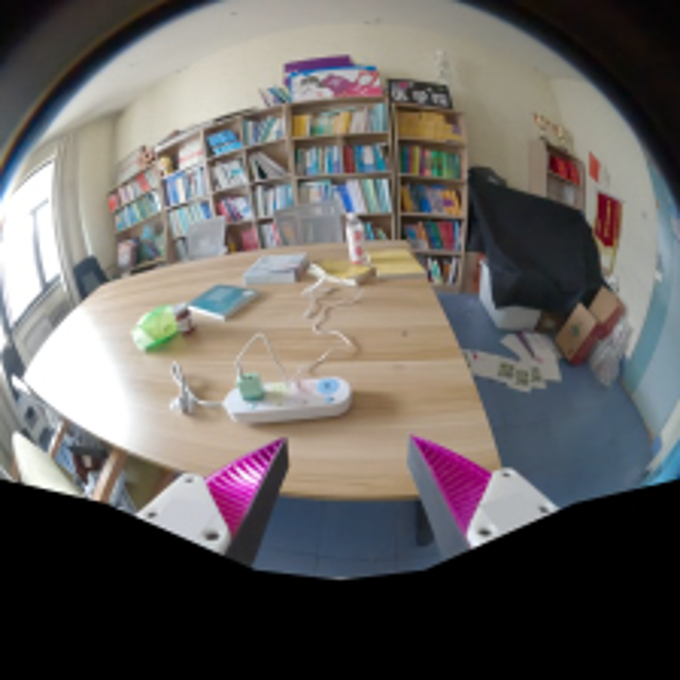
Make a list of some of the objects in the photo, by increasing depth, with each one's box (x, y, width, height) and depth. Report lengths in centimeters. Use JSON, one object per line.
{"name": "green plug adapter", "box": [237, 373, 27, 28], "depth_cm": 43.6}
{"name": "white power strip", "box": [225, 376, 127, 46], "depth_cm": 45.6}
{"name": "white cable", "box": [170, 361, 52, 52], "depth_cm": 48.3}
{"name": "green plastic bag", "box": [131, 307, 48, 42], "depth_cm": 67.3}
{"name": "blue book", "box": [188, 285, 70, 34], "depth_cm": 83.0}
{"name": "yellow book", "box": [307, 261, 69, 24], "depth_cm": 89.3}
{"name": "white bottle", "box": [346, 212, 24, 52], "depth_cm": 90.8}
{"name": "yellow book", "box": [370, 249, 55, 30], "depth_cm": 98.8}
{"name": "black cloth cover", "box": [468, 170, 136, 143], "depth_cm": 153.7}
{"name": "wooden bookshelf", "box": [392, 103, 76, 188], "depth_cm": 161.9}
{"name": "wooden bookshelf", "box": [288, 97, 107, 143], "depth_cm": 162.6}
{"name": "gray chair", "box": [273, 200, 70, 46], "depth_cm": 170.4}
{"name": "gray chair", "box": [185, 216, 43, 45], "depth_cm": 213.5}

